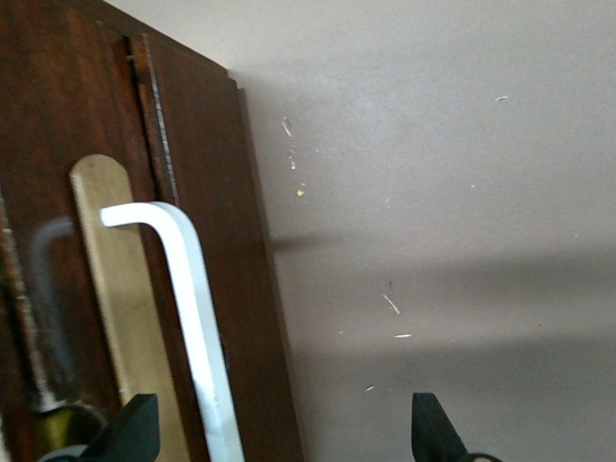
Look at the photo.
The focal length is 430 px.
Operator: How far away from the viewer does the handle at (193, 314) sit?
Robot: ~6.4 in
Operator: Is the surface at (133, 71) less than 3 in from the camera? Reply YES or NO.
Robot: NO
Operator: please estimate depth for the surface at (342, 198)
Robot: ~11.7 in
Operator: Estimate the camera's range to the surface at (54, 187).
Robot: ~5.9 in
